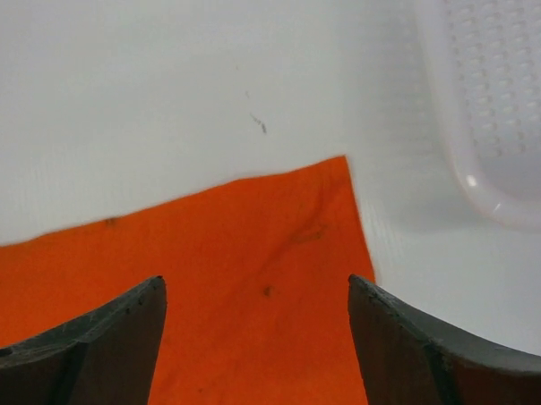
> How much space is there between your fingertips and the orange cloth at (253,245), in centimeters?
13.9 cm
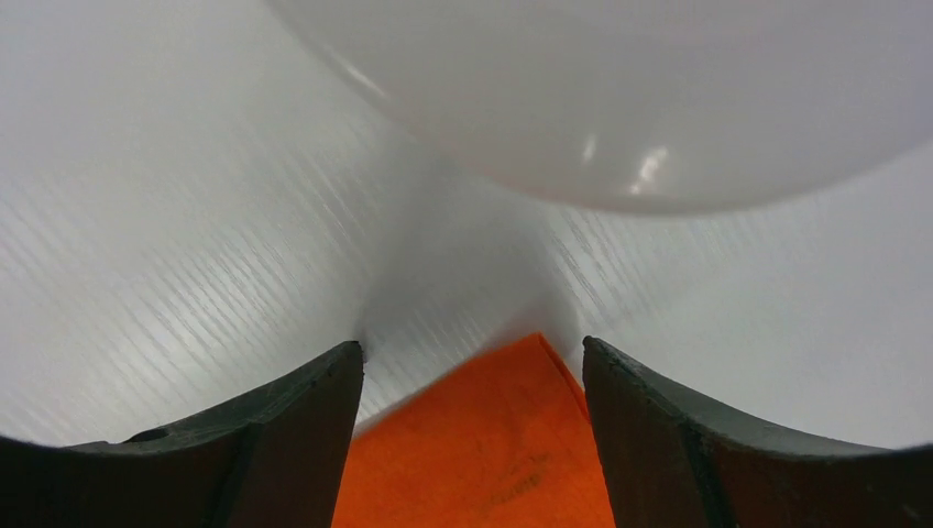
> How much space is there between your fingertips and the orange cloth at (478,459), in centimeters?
4.4 cm
